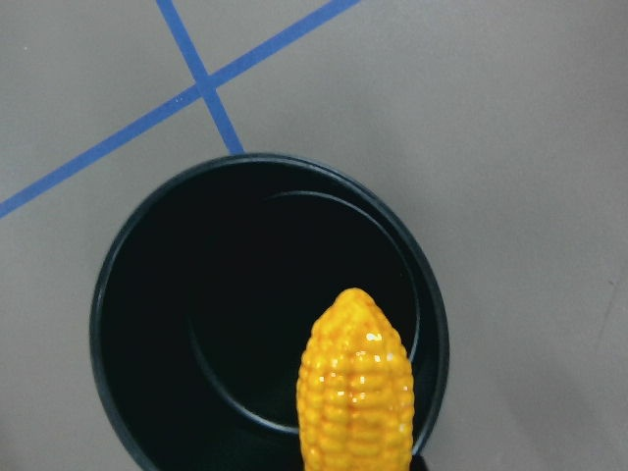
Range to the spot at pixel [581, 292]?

roughly 0.258 m

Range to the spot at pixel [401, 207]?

roughly 0.279 m

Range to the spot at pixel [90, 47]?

roughly 0.320 m

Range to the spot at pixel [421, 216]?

roughly 0.276 m

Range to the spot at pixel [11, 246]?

roughly 0.336 m

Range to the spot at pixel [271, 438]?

roughly 0.282 m

